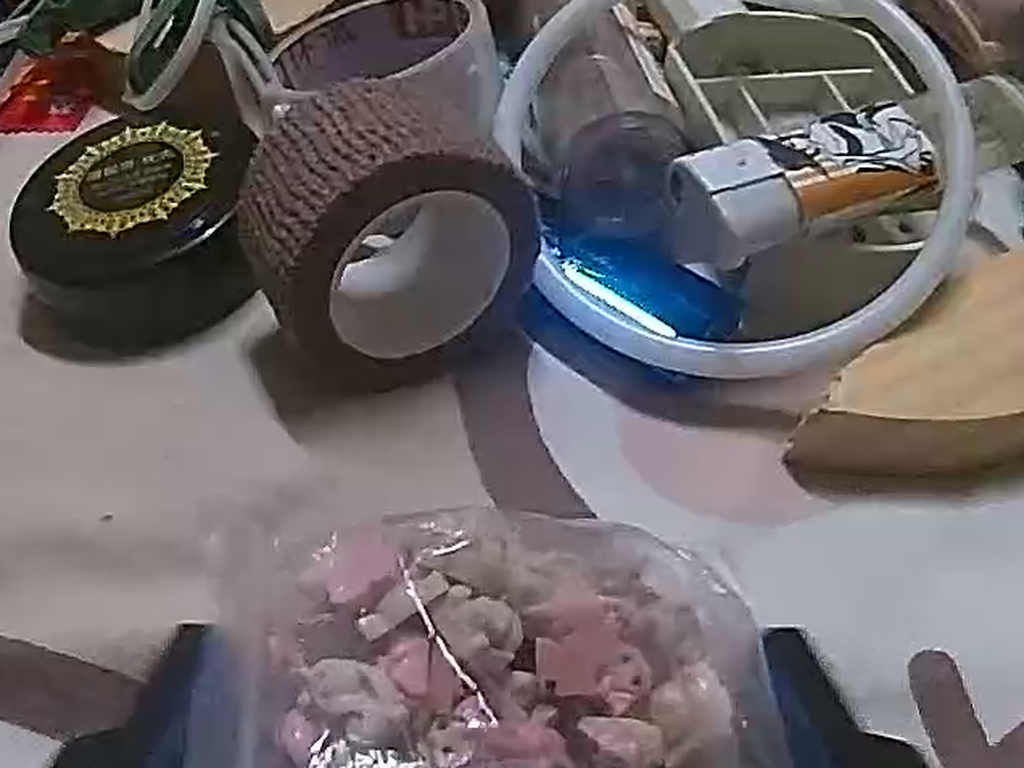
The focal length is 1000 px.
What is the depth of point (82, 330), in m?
0.165
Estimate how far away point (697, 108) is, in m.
0.167
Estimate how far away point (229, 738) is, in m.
0.111
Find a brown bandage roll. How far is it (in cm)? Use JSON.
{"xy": [390, 234], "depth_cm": 13.8}
